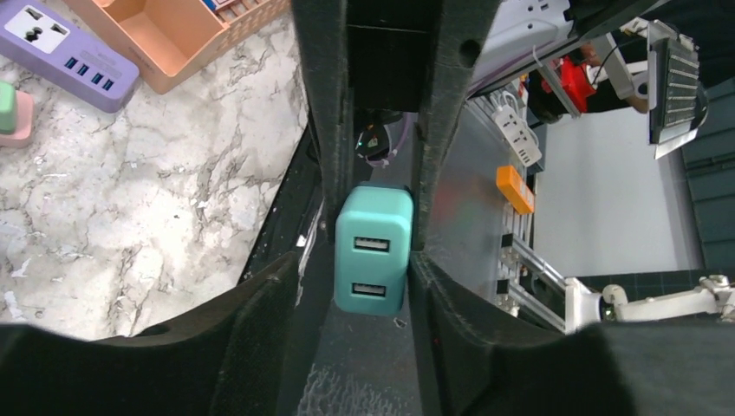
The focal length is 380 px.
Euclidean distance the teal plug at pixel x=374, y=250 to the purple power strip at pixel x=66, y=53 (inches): 15
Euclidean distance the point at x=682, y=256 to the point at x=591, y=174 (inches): 31
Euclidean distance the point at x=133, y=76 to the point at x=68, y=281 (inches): 8
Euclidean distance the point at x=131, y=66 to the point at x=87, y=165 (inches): 4
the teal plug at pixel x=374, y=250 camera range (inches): 5
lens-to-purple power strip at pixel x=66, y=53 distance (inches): 13
